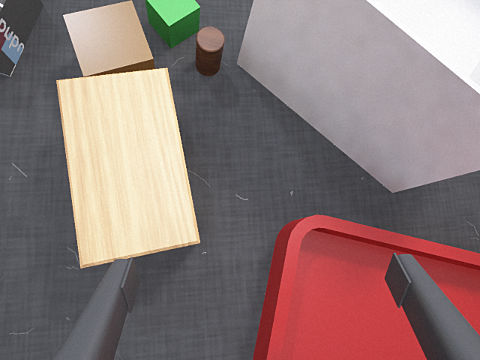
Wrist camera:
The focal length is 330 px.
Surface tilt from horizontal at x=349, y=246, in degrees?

Roughly 0 deg.

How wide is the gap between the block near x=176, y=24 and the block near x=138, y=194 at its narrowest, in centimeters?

Roughly 4.4 centimetres.

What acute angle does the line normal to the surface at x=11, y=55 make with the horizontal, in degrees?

Roughly 0 deg.

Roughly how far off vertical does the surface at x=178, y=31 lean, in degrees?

Roughly 0 deg.

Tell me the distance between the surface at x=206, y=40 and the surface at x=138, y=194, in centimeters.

Roughly 11.0 centimetres.

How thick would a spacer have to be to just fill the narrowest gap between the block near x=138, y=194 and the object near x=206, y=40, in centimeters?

Roughly 3.3 centimetres.

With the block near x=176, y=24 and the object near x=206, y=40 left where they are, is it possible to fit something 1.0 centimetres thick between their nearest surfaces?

Yes.

